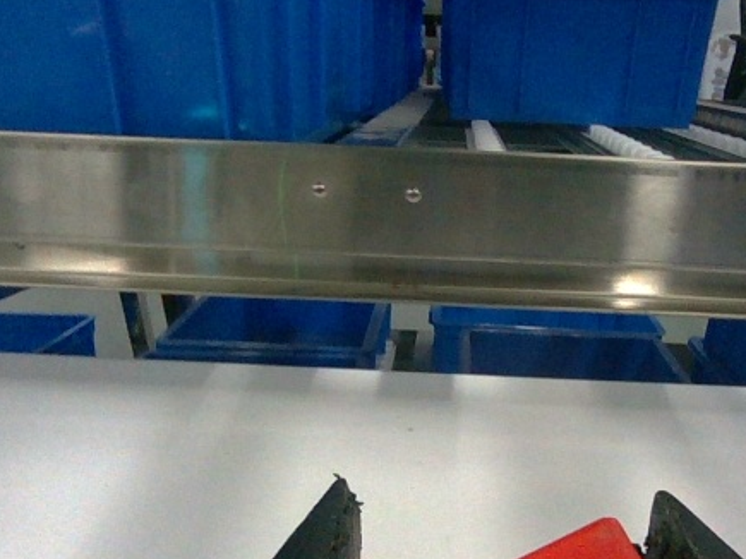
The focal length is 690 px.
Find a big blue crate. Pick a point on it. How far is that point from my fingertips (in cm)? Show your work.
Where the fingertips would meet: at (506, 510), depth ≈ 10.1 cm
Big blue crate: at (553, 47), depth ≈ 84.7 cm
Forward = object depth - fingertip depth = 84.7 - 10.1 = 74.6 cm
Right of the fingertips ≈ 12.3 cm
Down from the fingertips ≈ -40.4 cm
Distance = sqrt(forward^2 + right^2 + down^2) = sqrt(74.6^2 + 12.3^2 + (-40.4)^2) = 85.7 cm
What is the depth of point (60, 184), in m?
0.412
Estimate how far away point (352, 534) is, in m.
0.084
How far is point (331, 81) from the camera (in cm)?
56.2
